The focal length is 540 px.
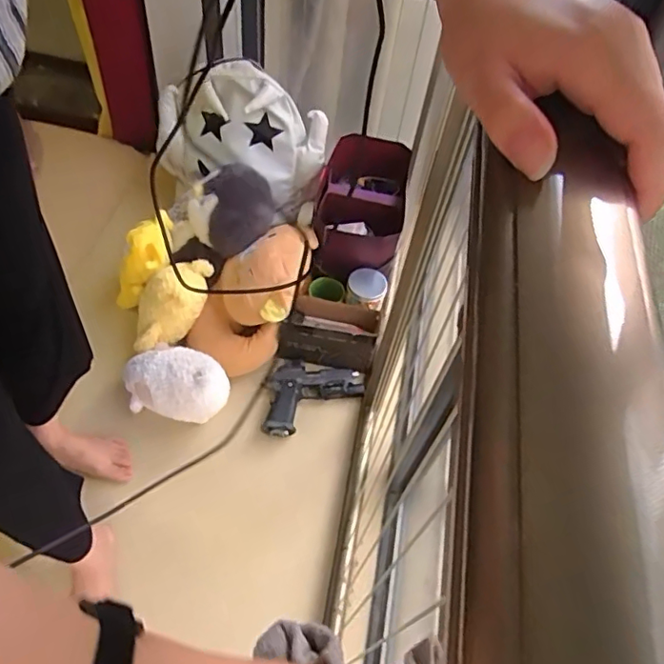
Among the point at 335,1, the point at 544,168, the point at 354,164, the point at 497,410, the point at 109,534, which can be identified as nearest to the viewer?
the point at 497,410

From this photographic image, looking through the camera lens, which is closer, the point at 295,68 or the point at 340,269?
the point at 340,269

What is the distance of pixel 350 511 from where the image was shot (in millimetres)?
1026

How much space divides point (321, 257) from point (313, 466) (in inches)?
17.68

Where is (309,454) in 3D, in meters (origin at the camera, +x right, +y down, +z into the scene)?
(-0.046, 0.246, 1.084)

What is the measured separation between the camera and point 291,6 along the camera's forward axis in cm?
171.6

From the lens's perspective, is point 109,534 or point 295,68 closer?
point 109,534

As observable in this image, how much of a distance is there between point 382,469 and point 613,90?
957 millimetres

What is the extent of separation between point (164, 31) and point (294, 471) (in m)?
1.069

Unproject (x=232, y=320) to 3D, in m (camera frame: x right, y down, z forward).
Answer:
(-0.218, -0.025, 1.184)

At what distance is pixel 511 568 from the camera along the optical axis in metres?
0.129

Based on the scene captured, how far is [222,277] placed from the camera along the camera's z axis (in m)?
1.140

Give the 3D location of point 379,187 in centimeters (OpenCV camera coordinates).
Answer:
(12.2, -37.5, 141.4)

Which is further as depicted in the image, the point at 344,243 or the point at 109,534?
the point at 344,243

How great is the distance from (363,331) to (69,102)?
1.405 meters

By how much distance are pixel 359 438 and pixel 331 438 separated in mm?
58

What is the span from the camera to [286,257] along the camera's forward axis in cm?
112.2

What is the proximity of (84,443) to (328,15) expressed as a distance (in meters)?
1.481

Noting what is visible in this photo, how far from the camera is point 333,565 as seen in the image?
0.951 meters

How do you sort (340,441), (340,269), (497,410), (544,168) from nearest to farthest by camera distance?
(497,410), (544,168), (340,441), (340,269)

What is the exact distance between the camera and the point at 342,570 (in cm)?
94.0

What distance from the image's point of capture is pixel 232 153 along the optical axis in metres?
1.229

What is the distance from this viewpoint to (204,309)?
1.168 meters
